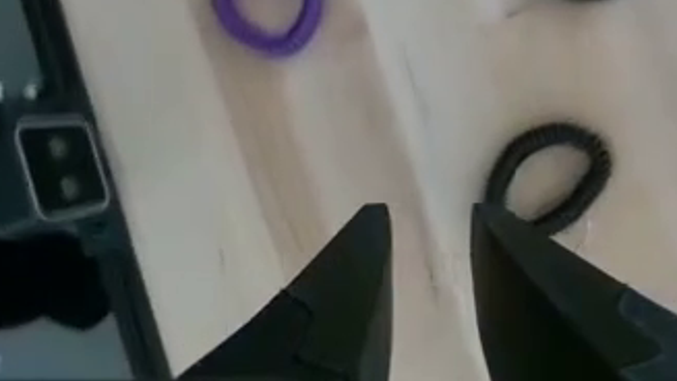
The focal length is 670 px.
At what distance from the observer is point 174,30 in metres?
0.309

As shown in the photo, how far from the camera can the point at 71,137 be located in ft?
0.992

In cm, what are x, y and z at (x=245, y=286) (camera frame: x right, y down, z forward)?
(-4.1, 4.3, 31.1)

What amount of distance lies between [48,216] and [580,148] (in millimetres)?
215

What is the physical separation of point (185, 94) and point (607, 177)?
0.187m

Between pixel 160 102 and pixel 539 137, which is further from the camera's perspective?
pixel 160 102

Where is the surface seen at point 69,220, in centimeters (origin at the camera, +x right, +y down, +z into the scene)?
(-11.4, 1.2, 29.5)

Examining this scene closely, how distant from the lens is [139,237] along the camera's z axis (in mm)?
324

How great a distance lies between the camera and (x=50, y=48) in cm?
32.3

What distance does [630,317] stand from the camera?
0.068 meters

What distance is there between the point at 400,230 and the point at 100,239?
139 mm

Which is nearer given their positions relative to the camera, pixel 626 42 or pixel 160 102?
pixel 626 42

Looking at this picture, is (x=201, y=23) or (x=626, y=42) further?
(x=201, y=23)

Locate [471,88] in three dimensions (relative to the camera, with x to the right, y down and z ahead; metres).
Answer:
(0.055, -0.042, 0.273)

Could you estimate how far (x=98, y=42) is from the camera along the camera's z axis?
12.63 inches

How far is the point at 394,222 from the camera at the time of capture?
0.946 feet

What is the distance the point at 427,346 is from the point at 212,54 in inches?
6.27

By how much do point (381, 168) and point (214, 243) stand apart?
85 mm

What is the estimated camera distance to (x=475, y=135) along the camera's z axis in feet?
0.903

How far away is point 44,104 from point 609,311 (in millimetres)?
284

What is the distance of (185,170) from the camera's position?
314mm
